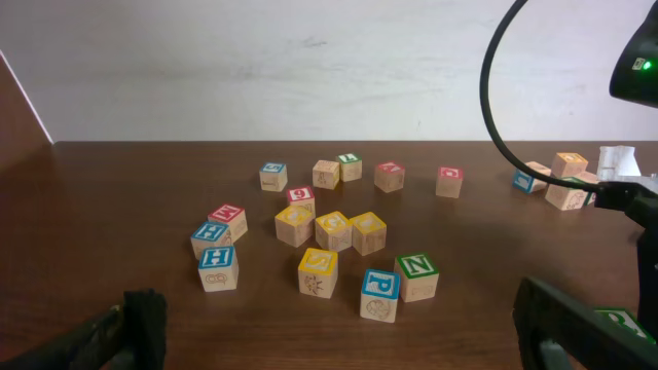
- Scanning this image left to right, as in English, would you reach the blue-faced cube seen at (218, 262) after or before the centre?
= before
- For someone being photographed and looking back at this camera, is the blue-faced cube seen at (218, 262) on their left or right?
= right
